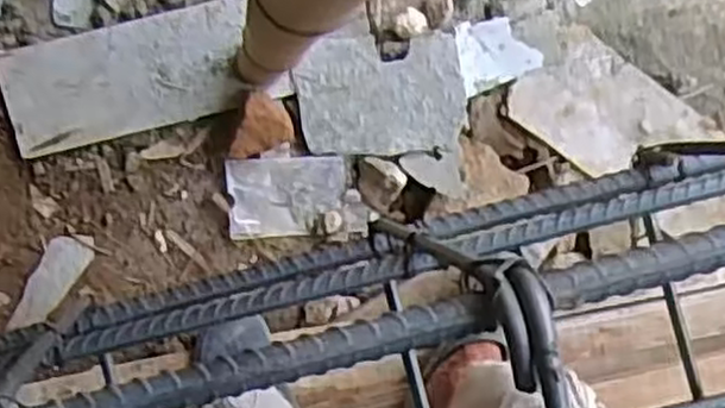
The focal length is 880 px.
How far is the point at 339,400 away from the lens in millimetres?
1249

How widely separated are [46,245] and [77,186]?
0.10 meters

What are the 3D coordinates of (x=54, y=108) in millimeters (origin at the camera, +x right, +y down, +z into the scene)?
(-449, -138, 1262)

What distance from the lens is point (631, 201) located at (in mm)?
379

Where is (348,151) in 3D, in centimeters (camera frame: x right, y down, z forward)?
(-2.3, -7.5, 131.2)

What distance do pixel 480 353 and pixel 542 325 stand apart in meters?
0.96

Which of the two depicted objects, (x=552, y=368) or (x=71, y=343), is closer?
(x=552, y=368)

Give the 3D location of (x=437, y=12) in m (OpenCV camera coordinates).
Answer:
(0.103, -0.268, 1.298)

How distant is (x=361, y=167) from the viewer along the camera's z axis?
4.362ft

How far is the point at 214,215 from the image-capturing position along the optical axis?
1317 millimetres

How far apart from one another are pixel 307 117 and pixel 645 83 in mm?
493

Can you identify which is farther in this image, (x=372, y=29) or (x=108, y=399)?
(x=372, y=29)

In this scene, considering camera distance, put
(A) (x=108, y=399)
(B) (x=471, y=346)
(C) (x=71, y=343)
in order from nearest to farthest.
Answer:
(A) (x=108, y=399)
(C) (x=71, y=343)
(B) (x=471, y=346)

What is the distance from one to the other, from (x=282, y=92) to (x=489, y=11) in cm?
31.2

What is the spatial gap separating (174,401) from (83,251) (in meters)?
1.09

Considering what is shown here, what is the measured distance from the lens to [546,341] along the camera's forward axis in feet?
0.87

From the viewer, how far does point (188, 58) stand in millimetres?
1273

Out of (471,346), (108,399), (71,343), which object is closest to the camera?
(108,399)

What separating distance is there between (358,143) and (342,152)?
0.03 m

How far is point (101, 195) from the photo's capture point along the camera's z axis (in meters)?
1.29

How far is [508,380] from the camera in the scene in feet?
2.56

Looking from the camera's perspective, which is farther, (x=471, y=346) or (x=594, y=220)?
(x=471, y=346)

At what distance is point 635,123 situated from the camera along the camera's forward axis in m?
1.35
